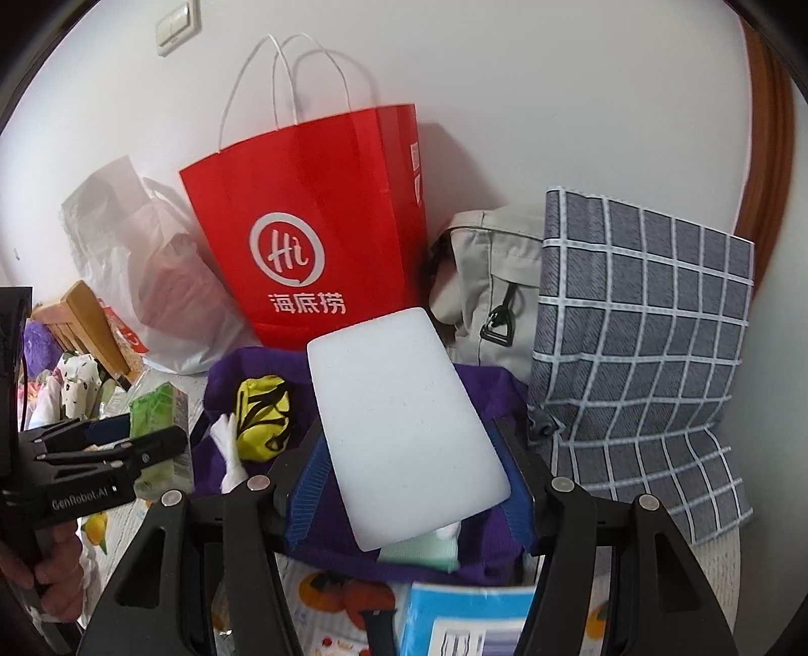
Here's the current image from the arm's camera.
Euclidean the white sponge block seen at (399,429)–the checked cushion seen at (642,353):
225 millimeters.
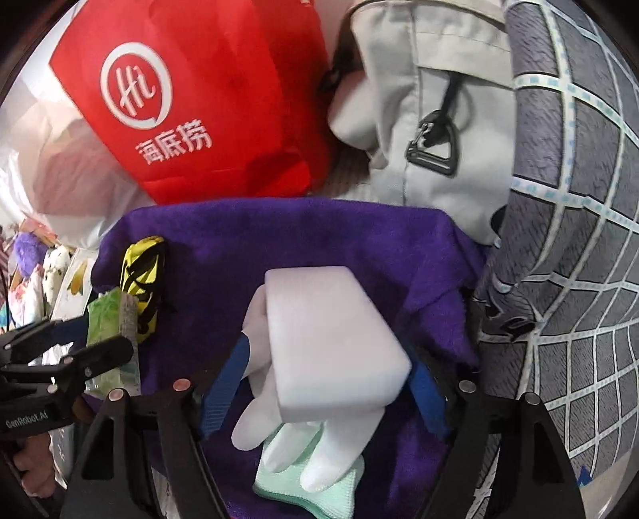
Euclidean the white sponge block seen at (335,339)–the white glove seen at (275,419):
59 millimeters.
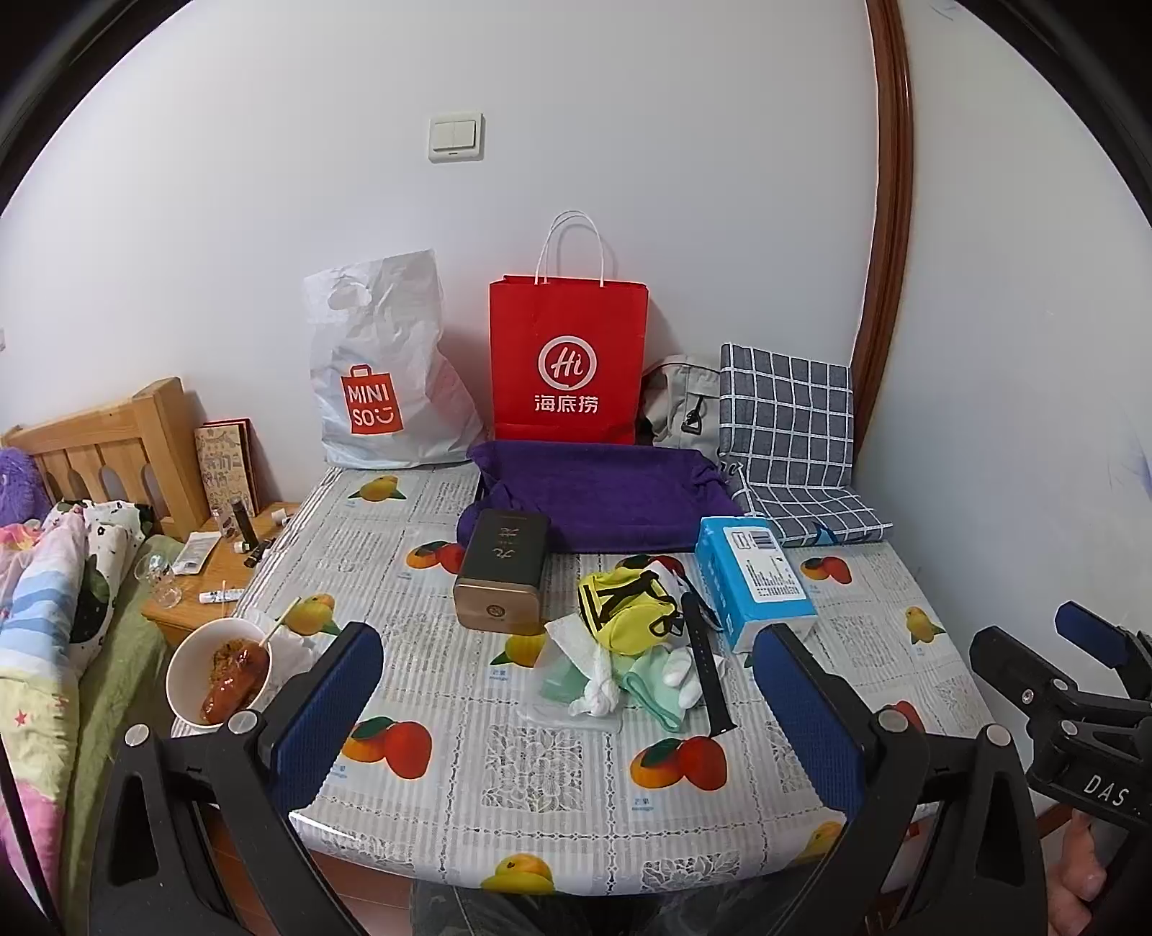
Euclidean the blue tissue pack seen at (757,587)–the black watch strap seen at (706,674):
105 millimeters.
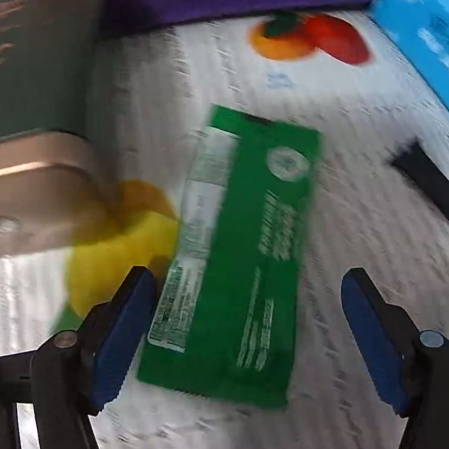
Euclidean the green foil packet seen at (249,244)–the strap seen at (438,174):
115 millimeters.
